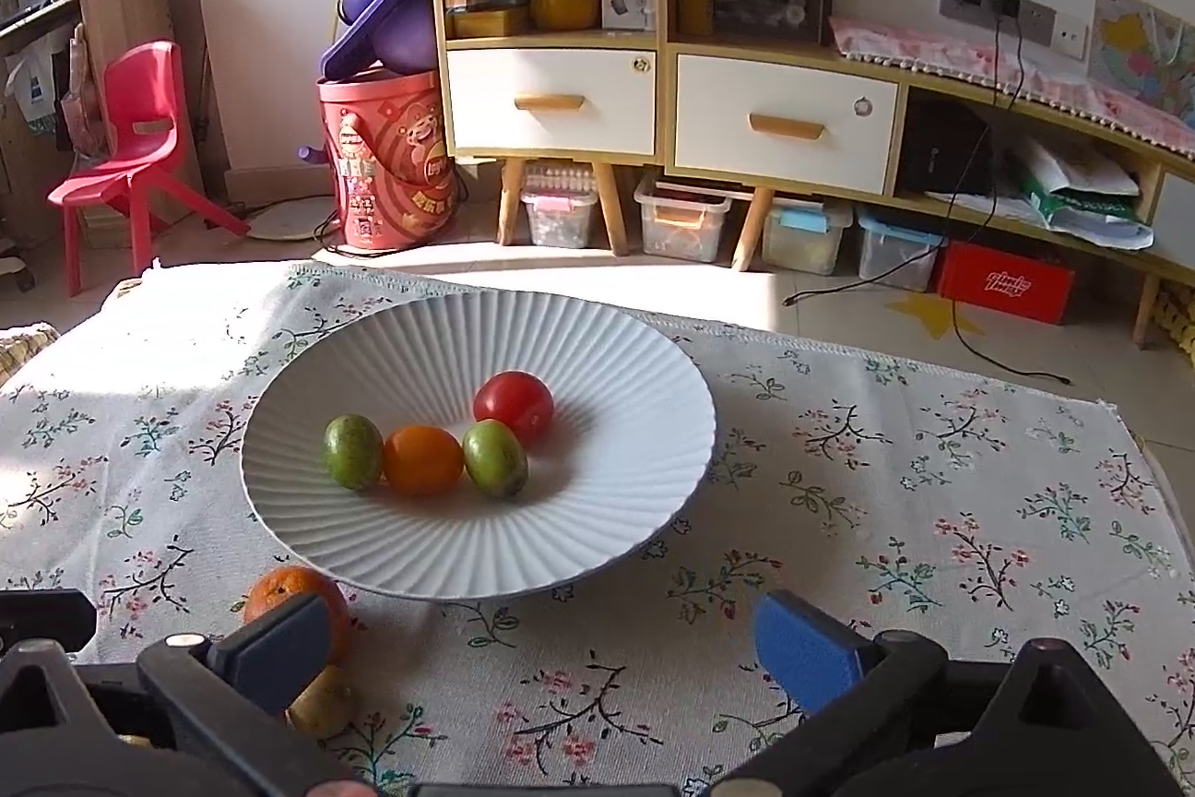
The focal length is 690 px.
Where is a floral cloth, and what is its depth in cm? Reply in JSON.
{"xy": [975, 513], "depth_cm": 29.9}
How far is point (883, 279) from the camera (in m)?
1.148
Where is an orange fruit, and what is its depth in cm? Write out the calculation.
Position in the image: (421, 455)
Endpoints: (384, 459), (463, 459)
Span in pixels = 463 - 384 = 79 px
Real span ≈ 3.5 cm
Distance = focal length · real span / span in pixels = 690 · 3.5 / 79 = 30.6 cm
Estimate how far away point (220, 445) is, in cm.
35.4
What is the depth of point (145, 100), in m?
1.218
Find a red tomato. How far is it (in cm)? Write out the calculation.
Position in the image: (514, 397)
Endpoints: (482, 385), (550, 423)
Span in pixels = √((550 - 482)² + (423 - 385)²) = 78 px
Real span ≈ 3.7 cm
Distance = focal length · real span / span in pixels = 690 · 3.7 / 78 = 32.7 cm
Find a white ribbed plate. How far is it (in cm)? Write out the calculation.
Position in the image: (627, 450)
Endpoints: (244, 483), (713, 408)
Span in pixels = √((713 - 244)² + (483 - 408)²) = 475 px
Real span ≈ 20.5 cm
Distance = focal length · real span / span in pixels = 690 · 20.5 / 475 = 29.8 cm
